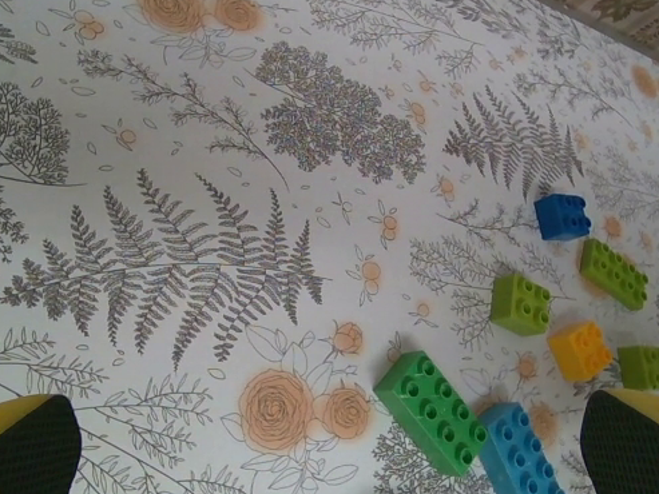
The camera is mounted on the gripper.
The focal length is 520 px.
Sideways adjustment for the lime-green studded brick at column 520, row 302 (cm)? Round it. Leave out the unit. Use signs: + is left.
-13
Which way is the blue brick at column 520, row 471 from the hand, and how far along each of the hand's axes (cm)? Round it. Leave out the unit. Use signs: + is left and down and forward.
(-11, +19, +14)
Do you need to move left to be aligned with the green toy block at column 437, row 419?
no
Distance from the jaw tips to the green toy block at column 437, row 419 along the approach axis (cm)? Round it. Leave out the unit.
14
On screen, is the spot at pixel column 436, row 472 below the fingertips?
yes
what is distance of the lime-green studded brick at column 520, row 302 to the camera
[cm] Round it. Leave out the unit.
34
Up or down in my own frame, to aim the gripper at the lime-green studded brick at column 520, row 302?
down
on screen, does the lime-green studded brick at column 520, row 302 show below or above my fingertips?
above
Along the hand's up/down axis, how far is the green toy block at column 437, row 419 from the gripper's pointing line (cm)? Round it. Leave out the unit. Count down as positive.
+15
